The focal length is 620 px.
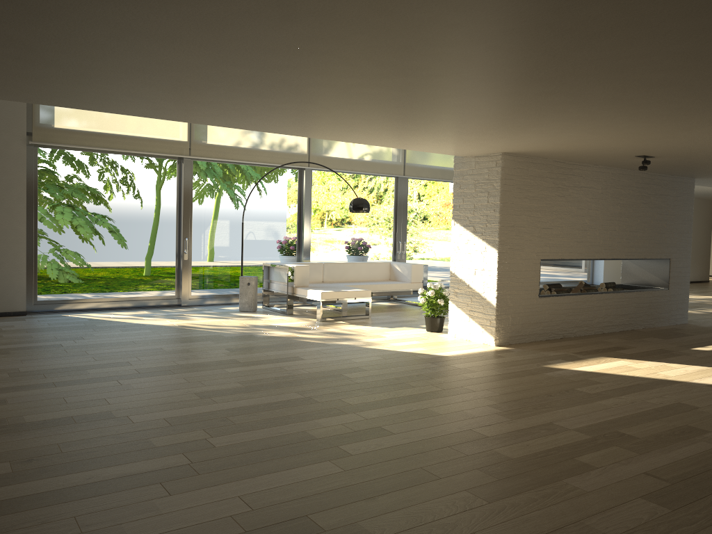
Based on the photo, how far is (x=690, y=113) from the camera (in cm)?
402

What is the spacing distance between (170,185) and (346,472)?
6.54 meters

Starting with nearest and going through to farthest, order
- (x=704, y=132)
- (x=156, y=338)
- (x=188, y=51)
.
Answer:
(x=188, y=51)
(x=704, y=132)
(x=156, y=338)

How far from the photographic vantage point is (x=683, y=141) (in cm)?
517

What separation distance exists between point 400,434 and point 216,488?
1.16 metres

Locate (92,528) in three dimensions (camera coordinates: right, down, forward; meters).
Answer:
(-0.98, 1.00, 2.29)

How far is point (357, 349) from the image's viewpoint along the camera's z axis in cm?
590

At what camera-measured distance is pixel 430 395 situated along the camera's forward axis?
4283 millimetres

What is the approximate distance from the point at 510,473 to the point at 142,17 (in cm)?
257

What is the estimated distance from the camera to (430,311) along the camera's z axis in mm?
7030

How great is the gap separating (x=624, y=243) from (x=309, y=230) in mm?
4527

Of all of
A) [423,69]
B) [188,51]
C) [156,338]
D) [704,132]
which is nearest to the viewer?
[188,51]

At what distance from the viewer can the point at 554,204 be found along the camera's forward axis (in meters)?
6.64

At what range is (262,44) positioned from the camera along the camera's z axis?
9.06 ft

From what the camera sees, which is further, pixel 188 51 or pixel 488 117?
pixel 488 117

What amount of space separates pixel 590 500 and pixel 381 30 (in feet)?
7.14

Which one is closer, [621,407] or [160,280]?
[621,407]

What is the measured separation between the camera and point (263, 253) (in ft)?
30.6

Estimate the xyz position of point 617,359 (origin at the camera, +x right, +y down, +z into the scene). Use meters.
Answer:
(2.43, 0.94, 5.73)

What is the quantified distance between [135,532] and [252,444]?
0.99 m

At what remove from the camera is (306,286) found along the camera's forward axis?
821 cm

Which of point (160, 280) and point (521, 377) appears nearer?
point (521, 377)

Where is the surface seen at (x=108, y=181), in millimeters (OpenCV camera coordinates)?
(-3262, -1026, 8114)
